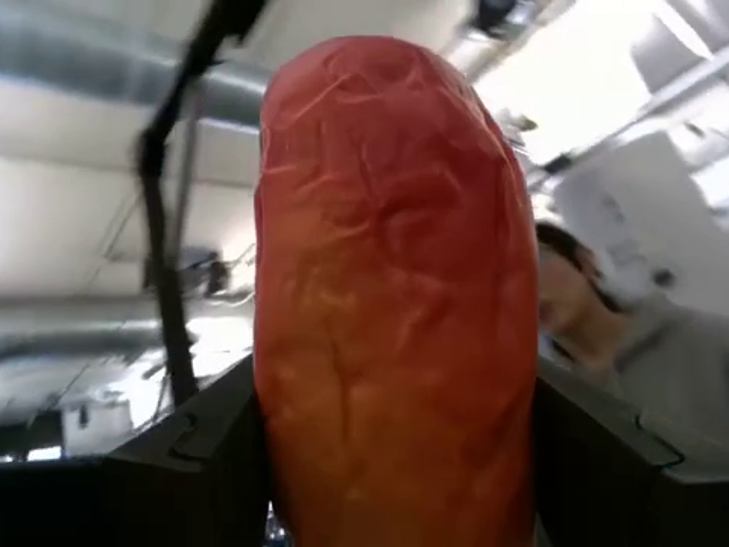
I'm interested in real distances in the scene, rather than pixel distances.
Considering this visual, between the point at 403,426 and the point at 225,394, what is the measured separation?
0.096 feet

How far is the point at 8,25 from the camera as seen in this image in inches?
59.09

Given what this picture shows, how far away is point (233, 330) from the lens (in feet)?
14.15

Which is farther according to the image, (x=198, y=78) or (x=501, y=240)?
(x=198, y=78)

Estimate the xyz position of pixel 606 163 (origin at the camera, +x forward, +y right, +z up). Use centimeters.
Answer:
(308.1, 149.5, 68.1)

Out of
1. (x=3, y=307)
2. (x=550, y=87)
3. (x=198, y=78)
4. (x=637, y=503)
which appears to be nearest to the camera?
(x=637, y=503)

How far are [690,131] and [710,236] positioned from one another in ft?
2.35

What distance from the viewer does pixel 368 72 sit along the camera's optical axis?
0.09m

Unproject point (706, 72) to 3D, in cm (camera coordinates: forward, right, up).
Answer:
(263.1, 180.1, 106.0)

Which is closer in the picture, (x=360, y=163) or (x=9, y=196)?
(x=360, y=163)

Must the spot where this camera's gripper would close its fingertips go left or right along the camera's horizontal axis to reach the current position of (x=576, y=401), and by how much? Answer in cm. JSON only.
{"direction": "right", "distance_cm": 2.7}

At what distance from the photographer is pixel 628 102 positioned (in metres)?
3.02

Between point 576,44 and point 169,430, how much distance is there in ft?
10.53

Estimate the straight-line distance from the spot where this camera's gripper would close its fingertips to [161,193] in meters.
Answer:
0.80

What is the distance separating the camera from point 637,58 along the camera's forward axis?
9.169ft

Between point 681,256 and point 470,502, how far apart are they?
3257mm

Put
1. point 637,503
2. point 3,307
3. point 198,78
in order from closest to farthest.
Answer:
point 637,503, point 198,78, point 3,307

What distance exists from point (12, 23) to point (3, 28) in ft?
0.10

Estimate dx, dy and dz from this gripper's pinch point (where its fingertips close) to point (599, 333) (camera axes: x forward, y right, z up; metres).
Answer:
(0.640, 0.347, -0.071)

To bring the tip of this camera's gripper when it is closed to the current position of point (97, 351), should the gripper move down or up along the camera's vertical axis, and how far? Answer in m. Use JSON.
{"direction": "down", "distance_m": 0.619}

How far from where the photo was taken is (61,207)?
2.82 metres

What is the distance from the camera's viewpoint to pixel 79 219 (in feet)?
9.69

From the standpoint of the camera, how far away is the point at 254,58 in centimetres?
238.3

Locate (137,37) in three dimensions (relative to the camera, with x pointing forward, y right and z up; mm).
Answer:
(1745, -822, 854)

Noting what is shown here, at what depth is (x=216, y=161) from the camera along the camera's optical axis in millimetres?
3020

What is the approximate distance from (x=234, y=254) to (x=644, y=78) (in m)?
2.97

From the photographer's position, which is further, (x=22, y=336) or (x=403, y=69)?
(x=22, y=336)
